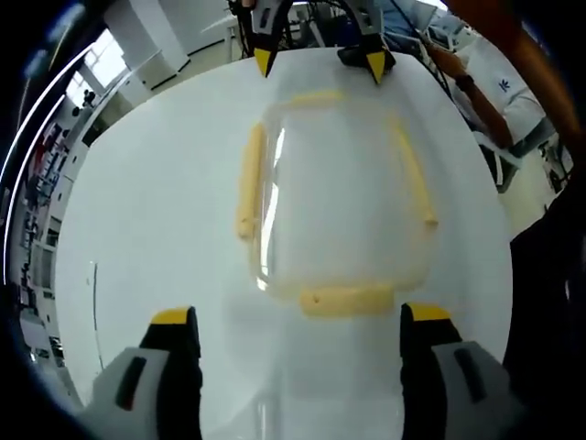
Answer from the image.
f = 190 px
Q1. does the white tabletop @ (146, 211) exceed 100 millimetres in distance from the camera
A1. Yes

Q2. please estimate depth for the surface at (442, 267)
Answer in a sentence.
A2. The surface at (442, 267) sits 119 millimetres from the camera.

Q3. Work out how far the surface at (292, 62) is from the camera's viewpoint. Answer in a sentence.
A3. As far as I can tell, the surface at (292, 62) is 248 millimetres from the camera.

